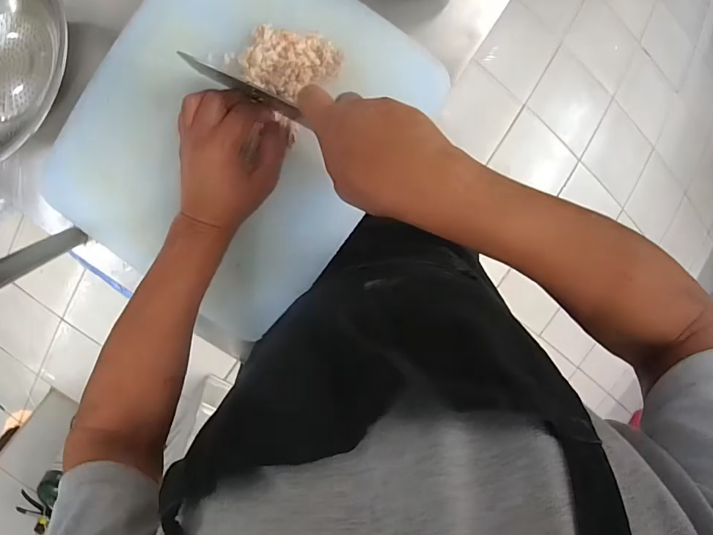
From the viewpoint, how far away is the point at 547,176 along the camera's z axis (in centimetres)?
141.6

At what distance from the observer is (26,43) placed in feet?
1.219

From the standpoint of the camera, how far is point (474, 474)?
0.196 meters

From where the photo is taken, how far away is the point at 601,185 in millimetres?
1480

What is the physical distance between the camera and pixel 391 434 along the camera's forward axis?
0.226 metres

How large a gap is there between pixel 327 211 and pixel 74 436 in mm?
339

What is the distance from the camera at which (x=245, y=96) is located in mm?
411

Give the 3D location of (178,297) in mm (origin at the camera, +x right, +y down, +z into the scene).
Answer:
(-160, 29, 387)

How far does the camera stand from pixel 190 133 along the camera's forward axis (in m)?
0.390

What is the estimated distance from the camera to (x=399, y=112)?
324 mm

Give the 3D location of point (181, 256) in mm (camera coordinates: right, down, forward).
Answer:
(-160, -9, 394)

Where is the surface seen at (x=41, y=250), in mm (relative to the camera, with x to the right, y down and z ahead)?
(-323, -14, 383)

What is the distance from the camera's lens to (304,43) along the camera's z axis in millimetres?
428
